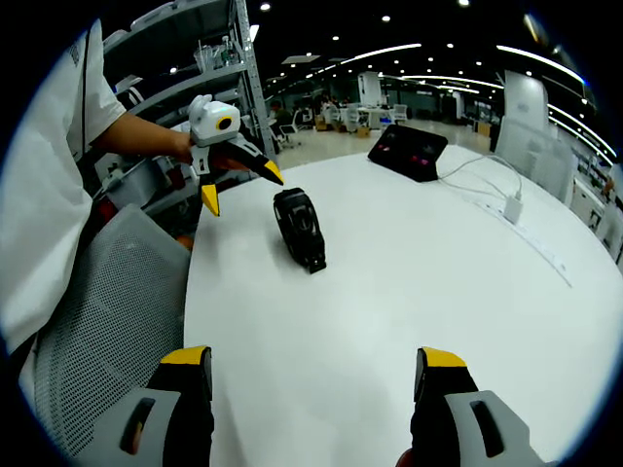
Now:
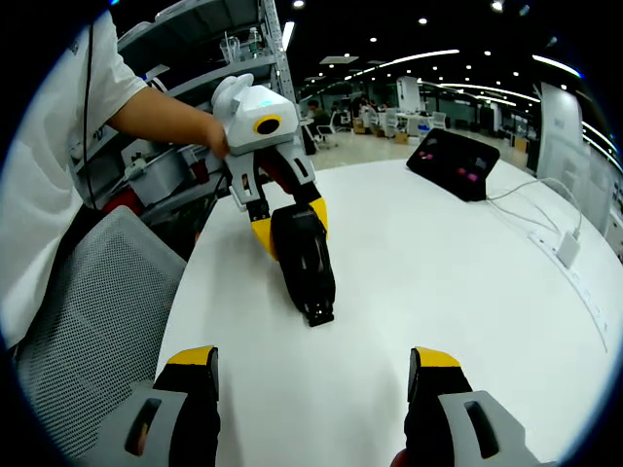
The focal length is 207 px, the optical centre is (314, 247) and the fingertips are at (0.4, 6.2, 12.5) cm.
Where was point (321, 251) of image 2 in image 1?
[313, 218]
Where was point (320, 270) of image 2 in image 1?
[313, 232]
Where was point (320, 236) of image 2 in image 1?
[311, 209]
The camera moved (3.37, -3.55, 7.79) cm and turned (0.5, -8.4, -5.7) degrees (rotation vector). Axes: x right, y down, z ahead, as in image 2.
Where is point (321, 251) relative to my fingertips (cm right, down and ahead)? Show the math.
Same point in image 1: (313, 218)
Lens distortion: small
Corrected for the turn = (313, 218) rotated by (-0.5, 8.4, 5.7) degrees = (346, 221)
Disparity in y = 221 − 251 = -30 px
Pixels from centre = 221 − 247 = -26 px
Depth = (focal length × move down − pixels from centre × move ahead) / disparity = (207 × (-3.55) − (-26) × 7.79) / (-30) = (-734.85 − (-202.54)) / (-30) = -532.31 / (-30) = 17.7 cm
Right of the camera = (x − centre x) × depth / focal length = (321 − 314) × 17.7 / 207 = 0.6 cm
Down from the camera = (y − centre y) × depth / focal length = (251 − 247) × 17.7 / 207 = 0.3 cm
From the fingertips = (right, down, depth) − fingertips = (0.6, 0.3, 17.7) − (0.4, 6.2, 12.5) = (0.2, -5.9, 5.2) cm
Between the fingers? no
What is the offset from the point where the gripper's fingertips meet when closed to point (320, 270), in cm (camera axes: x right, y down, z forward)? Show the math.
Same point in image 1: (313, 232)
Lens distortion: small
Corrected for the turn = (313, 232) rotated by (-0.5, 8.4, 5.7) degrees = (345, 235)
Disparity in y = 235 − 270 = -35 px
Pixels from centre = 235 − 247 = -12 px
Depth = (focal length × move down − pixels from centre × move ahead) / disparity = (207 × (-3.55) − (-12) × 7.79) / (-35) = (-734.85 − (-93.48)) / (-35) = -641.37 / (-35) = 18.3 cm
Right of the camera = (x − centre x) × depth / focal length = (320 − 314) × 18.3 / 207 = 0.5 cm
Down from the camera = (y − centre y) × depth / focal length = (270 − 247) × 18.3 / 207 = 2.0 cm
From the fingertips = (right, down, depth) − fingertips = (0.5, 2.0, 18.3) − (0.4, 6.2, 12.5) = (0.1, -4.2, 5.8) cm
Between the fingers? no
